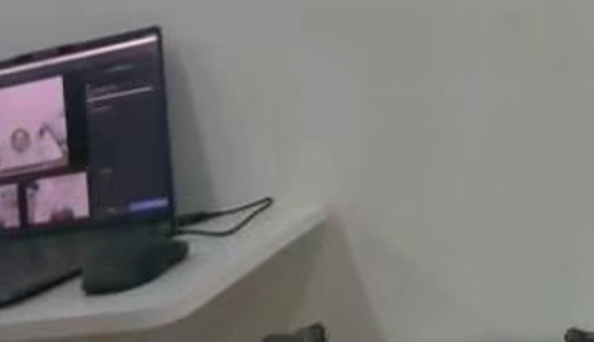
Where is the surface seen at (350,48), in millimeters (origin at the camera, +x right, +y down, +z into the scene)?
(68, -149, 774)

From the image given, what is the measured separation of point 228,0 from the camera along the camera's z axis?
0.835 metres

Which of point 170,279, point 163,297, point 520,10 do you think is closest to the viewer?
point 163,297

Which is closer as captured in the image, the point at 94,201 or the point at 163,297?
the point at 163,297

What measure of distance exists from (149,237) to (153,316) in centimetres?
13.1

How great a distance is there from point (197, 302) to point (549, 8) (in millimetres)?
482

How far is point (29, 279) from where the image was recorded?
0.638 meters

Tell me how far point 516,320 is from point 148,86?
54.3 cm

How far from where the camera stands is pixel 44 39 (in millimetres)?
961

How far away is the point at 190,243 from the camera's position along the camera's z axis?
2.346ft

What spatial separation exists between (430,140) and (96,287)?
1.295ft

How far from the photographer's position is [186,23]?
0.864 metres

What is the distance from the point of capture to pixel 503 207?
0.719 m

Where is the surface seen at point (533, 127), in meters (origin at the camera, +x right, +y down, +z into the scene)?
(0.274, -0.052, 0.694)

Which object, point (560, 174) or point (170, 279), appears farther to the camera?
point (560, 174)

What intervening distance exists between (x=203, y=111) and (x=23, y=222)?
0.281 metres

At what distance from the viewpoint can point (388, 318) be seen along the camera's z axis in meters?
0.798

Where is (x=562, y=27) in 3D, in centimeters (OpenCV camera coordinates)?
(29.7, -16.2, 66.7)

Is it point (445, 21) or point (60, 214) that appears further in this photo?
point (60, 214)

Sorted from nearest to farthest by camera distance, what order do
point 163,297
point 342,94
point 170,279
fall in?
point 163,297 → point 170,279 → point 342,94

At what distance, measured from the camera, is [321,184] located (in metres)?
0.813

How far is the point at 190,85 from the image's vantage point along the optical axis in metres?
0.874

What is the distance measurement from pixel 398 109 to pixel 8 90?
0.534 meters
